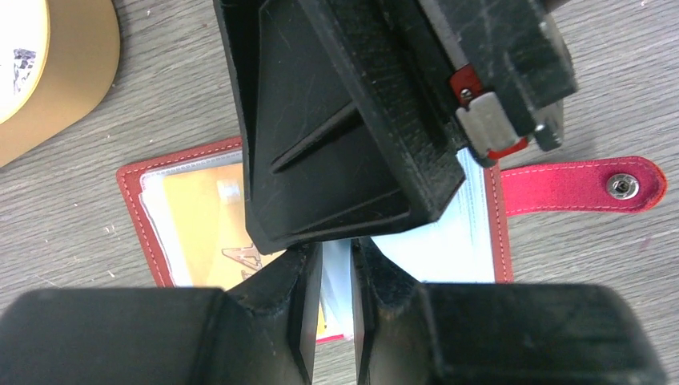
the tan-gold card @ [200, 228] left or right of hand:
left
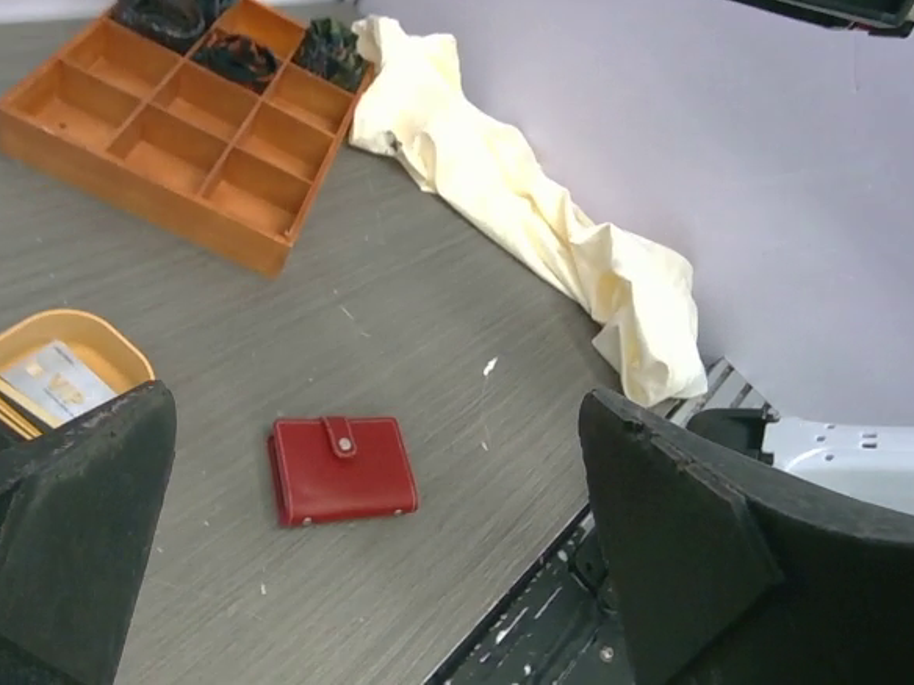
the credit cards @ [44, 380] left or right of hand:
left
